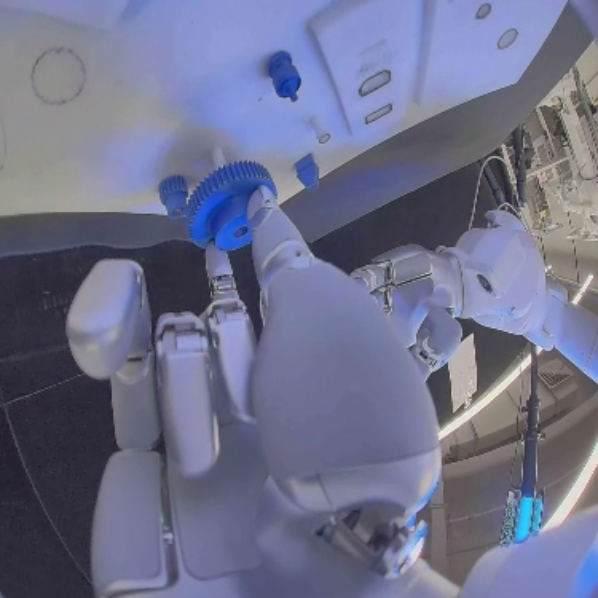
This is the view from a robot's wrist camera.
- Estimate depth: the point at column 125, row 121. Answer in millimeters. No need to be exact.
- 68 mm
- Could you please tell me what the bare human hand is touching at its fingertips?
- It's a robot hand, touching a gear.
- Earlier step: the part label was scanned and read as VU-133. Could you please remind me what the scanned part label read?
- The scanned part label read VU-133.
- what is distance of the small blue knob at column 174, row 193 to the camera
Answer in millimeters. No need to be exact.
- 126 mm
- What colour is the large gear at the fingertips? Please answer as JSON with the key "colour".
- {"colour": "blue"}
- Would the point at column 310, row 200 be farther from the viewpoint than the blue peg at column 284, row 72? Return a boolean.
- True
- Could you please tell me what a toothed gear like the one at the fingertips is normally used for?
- Transmitting rotation between parts
